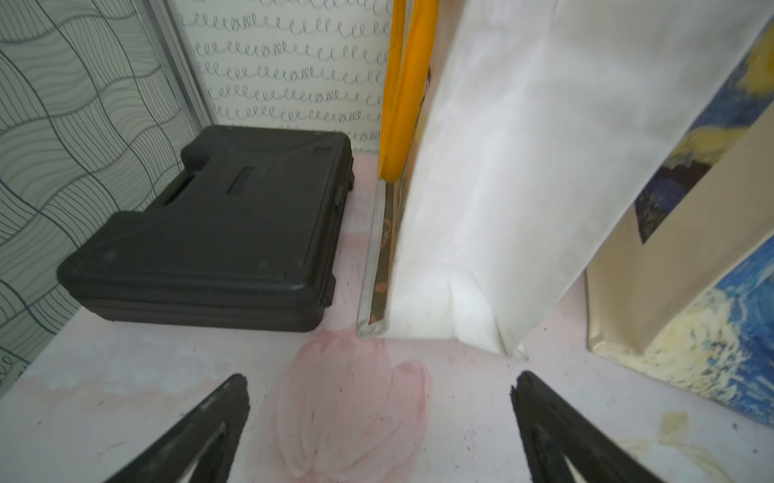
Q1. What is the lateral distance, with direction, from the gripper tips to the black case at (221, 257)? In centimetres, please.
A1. 11.5 left

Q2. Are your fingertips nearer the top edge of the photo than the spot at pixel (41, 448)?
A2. yes

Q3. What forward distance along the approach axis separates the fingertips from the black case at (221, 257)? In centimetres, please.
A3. 10.6

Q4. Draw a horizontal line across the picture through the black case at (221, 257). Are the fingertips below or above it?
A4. below

